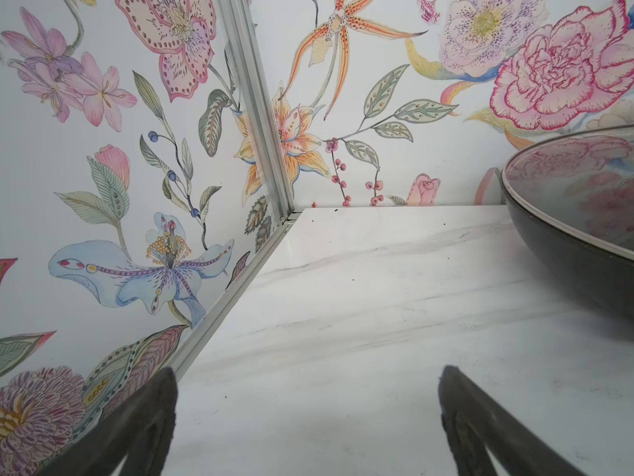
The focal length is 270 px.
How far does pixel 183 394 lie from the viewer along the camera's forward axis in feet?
0.796

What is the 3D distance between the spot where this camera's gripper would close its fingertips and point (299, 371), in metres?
0.159

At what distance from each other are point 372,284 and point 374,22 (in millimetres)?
350

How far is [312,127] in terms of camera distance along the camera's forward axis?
0.485m

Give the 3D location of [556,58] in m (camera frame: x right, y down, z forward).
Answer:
(0.308, -0.217, 0.347)

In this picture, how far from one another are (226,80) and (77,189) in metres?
0.276

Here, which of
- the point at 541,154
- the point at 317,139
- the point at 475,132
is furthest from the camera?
the point at 317,139

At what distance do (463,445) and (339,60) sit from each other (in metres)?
0.465

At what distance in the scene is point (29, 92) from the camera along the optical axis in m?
0.216

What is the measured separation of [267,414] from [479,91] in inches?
18.20

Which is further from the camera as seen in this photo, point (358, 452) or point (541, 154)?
point (541, 154)

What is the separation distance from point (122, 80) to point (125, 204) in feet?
0.414

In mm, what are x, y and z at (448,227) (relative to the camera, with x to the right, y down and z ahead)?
(186, -15, 385)

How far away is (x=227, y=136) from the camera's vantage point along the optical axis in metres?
0.430

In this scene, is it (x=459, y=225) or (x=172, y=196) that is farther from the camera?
(x=459, y=225)

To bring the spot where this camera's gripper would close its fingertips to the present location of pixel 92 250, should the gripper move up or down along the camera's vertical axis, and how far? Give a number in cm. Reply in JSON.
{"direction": "up", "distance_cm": 3.7}

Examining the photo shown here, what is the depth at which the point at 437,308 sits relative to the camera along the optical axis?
27.3 centimetres

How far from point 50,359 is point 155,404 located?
247 mm

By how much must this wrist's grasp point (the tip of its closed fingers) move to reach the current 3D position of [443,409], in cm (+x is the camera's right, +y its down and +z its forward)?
(4.8, 0.9, 0.1)

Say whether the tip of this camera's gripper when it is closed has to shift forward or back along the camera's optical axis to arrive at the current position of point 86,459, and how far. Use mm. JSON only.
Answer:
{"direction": "back", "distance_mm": 36}

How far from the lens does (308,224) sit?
46.4 cm

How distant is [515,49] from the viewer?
0.355 m

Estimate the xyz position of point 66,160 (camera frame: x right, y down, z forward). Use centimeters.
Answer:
(-23.3, -6.7, 24.0)

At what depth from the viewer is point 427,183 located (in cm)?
47.0

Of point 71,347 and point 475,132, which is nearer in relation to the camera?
point 71,347

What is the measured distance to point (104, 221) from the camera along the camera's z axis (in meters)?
0.271

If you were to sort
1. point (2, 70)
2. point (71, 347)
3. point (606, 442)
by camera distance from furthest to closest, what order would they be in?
point (71, 347) → point (2, 70) → point (606, 442)
